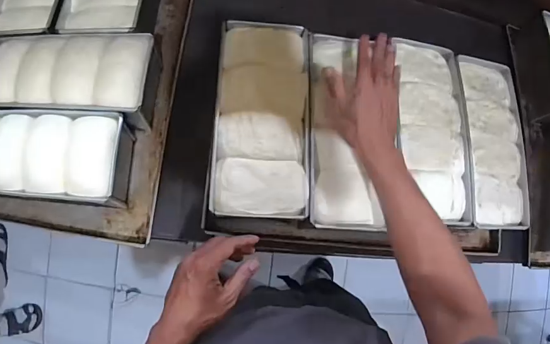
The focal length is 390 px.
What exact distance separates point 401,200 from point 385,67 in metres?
0.204

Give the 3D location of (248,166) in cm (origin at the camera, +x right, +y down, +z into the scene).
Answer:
(-3.9, -0.8, 57.4)

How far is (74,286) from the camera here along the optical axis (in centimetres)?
135.8

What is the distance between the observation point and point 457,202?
61.8cm

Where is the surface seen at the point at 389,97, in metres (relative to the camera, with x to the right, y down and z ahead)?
(0.165, -0.106, 0.533)

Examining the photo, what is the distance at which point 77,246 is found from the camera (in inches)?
55.19

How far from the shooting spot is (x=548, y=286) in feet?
5.399

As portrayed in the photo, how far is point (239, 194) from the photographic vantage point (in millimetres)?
565

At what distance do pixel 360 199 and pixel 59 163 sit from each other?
1.561 feet

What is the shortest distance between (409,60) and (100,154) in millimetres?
547

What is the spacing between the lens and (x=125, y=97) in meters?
0.570

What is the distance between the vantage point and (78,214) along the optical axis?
0.657 metres

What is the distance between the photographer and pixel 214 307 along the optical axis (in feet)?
1.437

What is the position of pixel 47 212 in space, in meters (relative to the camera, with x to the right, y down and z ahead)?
(-0.440, 0.076, 0.656)

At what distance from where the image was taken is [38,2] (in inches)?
23.04
